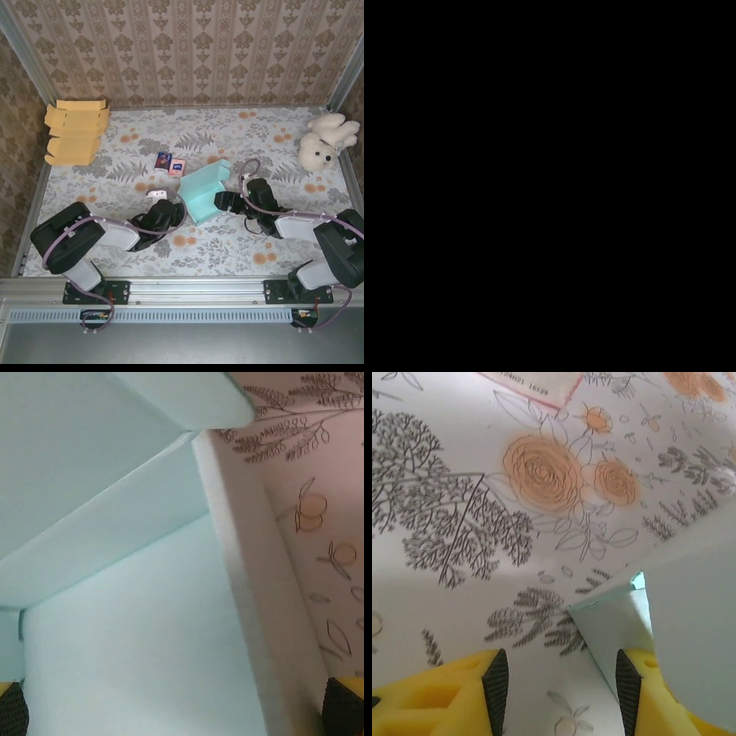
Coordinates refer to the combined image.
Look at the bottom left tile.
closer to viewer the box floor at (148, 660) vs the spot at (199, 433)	the spot at (199, 433)
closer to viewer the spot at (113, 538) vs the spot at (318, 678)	the spot at (318, 678)
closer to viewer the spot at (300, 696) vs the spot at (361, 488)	the spot at (300, 696)
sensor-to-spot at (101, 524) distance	14.2 cm
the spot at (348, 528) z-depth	12.5 cm
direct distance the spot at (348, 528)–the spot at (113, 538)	8.5 cm
